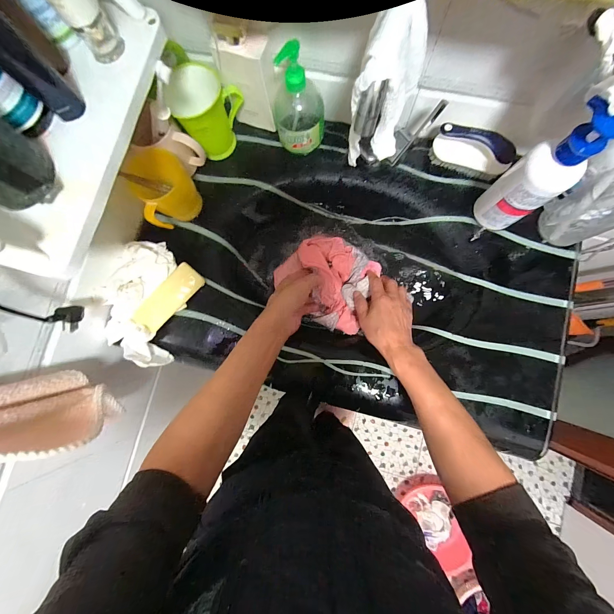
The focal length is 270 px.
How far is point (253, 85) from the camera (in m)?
0.450
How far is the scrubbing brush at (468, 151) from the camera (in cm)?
47.3
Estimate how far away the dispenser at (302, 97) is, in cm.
44.4
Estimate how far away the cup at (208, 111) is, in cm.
49.0
